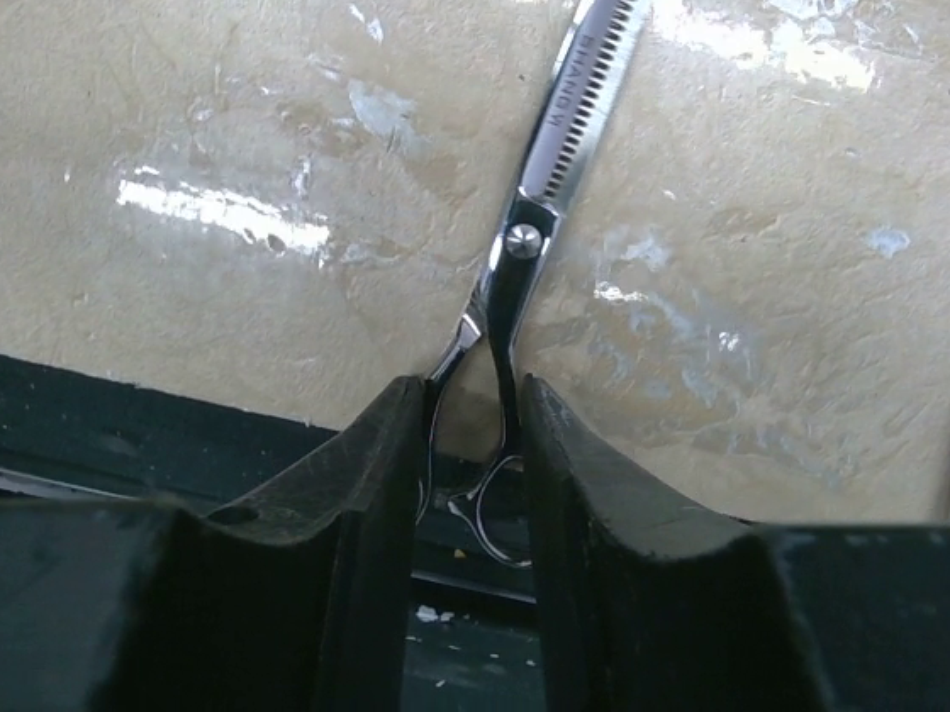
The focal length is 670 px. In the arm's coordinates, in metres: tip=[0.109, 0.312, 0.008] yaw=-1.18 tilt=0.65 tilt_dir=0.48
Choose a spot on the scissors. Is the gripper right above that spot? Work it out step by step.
Scissors: at (553, 170)
Where the gripper would land: (472, 392)
Offset right in the picture ≈ 0.017 m
Offset up in the picture ≈ 0.049 m
Picture right, in the arm's axes = (cos(yaw), sin(yaw)) = (cos(-1.18), sin(-1.18)) = (0.381, -0.925)
Picture up, in the arm's axes = (-sin(yaw), cos(yaw)) = (0.925, 0.381)
Move = offset right × picture right + offset up × picture up = 0.017 × (0.381, -0.925) + 0.049 × (0.925, 0.381) = (0.052, 0.003) m
New position = tip + move = (0.109, 0.312) + (0.052, 0.003) = (0.161, 0.315) m
Distance to move = √(0.052² + 0.003²) = 0.052 m
Lined up (within 0.02 m)? 0.052 ≥ 0.02, so no
